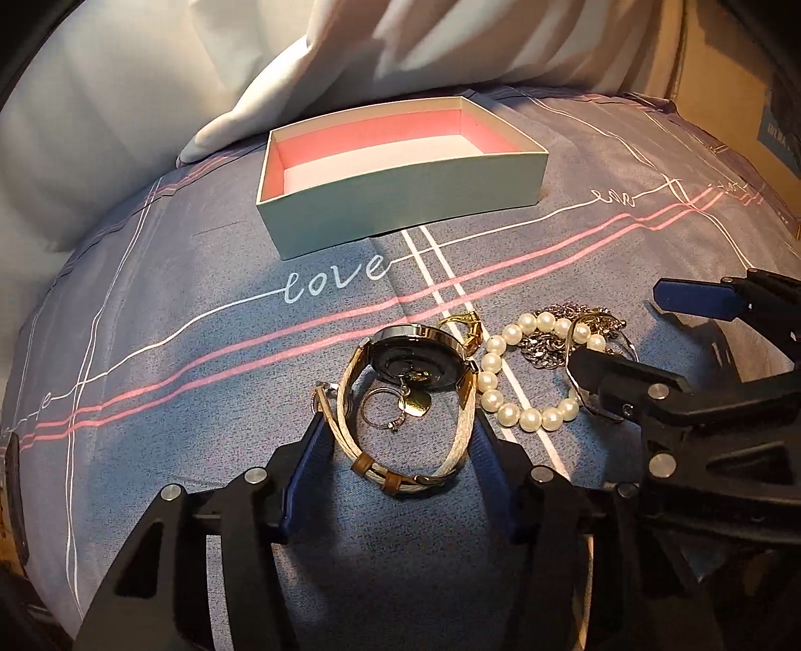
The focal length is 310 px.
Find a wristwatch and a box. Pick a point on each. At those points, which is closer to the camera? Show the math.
Wristwatch: pixel (418, 358), depth ~ 11.4 cm
Box: pixel (365, 179), depth ~ 16.0 cm
Comparison: 11.4 < 16.0
Answer: wristwatch
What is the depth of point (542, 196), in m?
0.210
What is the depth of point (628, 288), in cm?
15.0
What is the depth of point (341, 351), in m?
0.148
